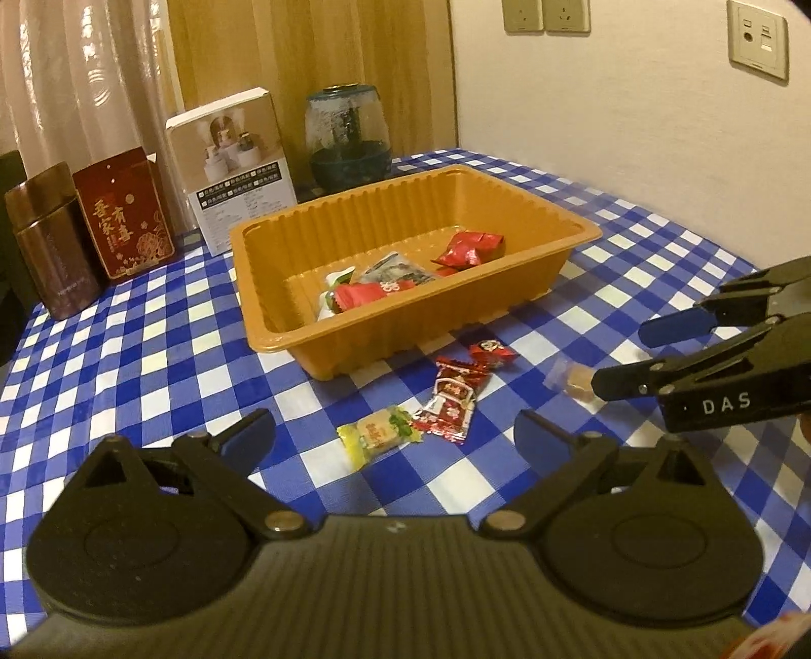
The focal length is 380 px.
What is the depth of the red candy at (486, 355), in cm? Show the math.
Physical size ≈ 2.3 cm
Opposite edges: (475, 360), (508, 347)
Apparent size = sqrt((508 - 475)^2 + (360 - 347)^2) = 35 px
Depth = focal length * physical size / apparent size = 380 * 2.3 / 35 = 25.0 cm
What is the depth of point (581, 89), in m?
0.43
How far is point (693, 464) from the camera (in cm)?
6.3
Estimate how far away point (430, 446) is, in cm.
21.0
